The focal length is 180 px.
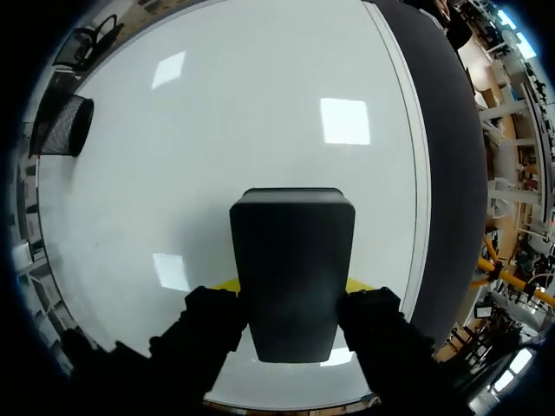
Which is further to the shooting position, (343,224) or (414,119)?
(414,119)

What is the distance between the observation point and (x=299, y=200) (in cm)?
6.9

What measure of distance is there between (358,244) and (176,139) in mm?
151

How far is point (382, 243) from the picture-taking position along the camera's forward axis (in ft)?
0.394

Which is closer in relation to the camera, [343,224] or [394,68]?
[343,224]

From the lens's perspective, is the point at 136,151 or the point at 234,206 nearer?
the point at 234,206

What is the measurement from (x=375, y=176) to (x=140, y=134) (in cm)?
19.0

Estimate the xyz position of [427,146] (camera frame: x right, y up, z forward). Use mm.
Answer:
(113, 51, 111)

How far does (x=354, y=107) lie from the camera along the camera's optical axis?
10.7cm

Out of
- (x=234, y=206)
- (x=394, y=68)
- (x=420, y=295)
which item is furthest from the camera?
(x=420, y=295)

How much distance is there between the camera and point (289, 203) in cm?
6.7

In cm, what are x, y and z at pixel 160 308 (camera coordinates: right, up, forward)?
(-12.7, -9.8, 12.7)

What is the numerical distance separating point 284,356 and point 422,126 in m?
0.198

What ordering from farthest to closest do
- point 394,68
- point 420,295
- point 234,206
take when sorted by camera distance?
point 420,295 → point 394,68 → point 234,206

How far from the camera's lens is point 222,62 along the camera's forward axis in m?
0.101

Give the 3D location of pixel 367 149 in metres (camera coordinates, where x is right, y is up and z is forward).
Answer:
(0.053, 0.040, 0.111)

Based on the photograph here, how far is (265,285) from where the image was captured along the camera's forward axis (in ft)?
0.248

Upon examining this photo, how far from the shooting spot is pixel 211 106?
0.106 m

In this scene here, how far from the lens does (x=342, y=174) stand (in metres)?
0.114

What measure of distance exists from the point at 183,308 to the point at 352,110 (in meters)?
0.211

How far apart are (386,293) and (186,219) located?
132mm

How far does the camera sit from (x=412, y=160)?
0.113 metres

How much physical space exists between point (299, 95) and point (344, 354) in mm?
234
